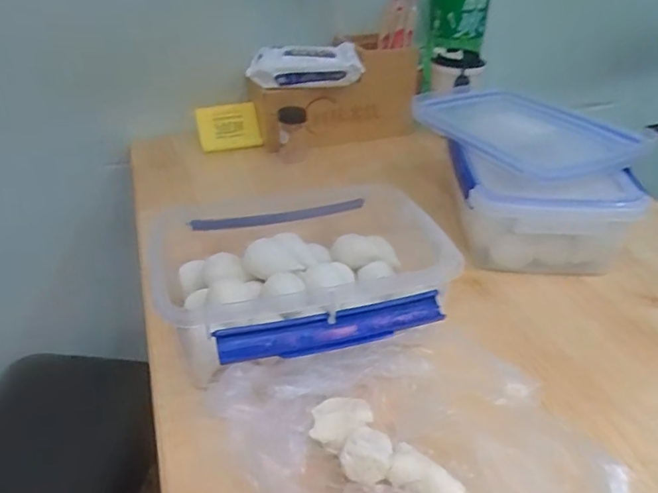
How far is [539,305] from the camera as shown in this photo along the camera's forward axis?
52.8cm

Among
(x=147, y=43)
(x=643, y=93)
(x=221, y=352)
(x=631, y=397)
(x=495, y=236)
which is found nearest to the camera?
(x=221, y=352)

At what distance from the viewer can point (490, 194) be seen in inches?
21.33

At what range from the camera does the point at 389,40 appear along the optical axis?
83.0cm

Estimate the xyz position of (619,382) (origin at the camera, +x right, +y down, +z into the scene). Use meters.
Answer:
(0.249, 0.116, 0.449)

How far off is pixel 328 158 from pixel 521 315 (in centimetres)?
45.3

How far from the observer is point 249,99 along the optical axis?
2.833 ft

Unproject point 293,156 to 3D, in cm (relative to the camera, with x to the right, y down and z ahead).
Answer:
(-5.9, -14.8, 86.6)

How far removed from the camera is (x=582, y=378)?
0.447 meters

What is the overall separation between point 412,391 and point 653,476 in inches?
7.01

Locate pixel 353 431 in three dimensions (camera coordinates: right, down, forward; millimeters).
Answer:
(17, 131, 373)

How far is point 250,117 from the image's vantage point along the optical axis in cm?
84.2

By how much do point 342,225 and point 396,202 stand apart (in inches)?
2.68

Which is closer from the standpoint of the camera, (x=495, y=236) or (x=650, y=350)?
(x=650, y=350)

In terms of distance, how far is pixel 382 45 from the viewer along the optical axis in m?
0.832

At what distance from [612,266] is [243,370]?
1.388 ft

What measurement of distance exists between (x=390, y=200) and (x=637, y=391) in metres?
0.284

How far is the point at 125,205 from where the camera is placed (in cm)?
92.3

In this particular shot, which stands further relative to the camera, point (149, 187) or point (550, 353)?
point (149, 187)

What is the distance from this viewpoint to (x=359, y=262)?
1.754 ft

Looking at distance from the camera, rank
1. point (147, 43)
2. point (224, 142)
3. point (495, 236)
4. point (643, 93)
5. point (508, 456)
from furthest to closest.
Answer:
point (643, 93), point (224, 142), point (147, 43), point (495, 236), point (508, 456)

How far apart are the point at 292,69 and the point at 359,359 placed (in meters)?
0.518
